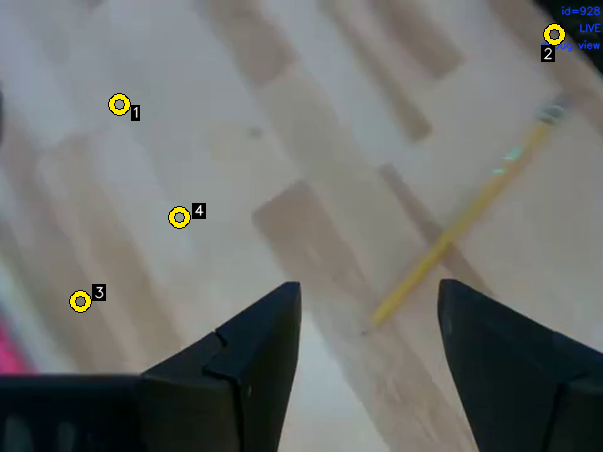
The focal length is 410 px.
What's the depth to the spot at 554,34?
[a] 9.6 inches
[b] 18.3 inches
[a]
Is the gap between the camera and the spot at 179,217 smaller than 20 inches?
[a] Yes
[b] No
[a]
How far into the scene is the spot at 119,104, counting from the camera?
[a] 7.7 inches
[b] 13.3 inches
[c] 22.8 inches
[b]
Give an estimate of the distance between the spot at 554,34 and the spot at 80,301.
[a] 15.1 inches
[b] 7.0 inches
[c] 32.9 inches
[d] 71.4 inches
[a]
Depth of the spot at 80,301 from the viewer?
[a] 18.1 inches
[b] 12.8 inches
[b]
